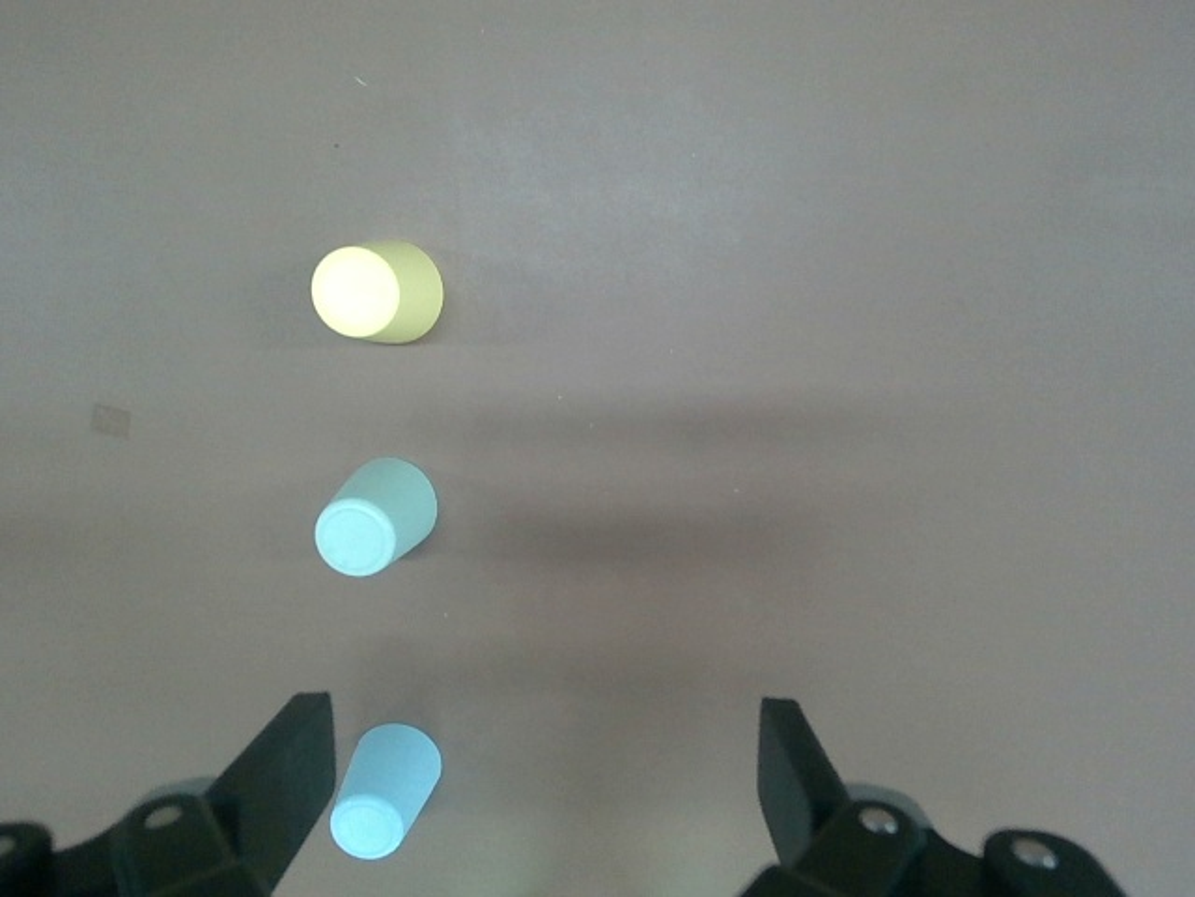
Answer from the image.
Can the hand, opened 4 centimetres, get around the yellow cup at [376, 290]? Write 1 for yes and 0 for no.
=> 0
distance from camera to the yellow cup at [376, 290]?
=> about 45.6 centimetres
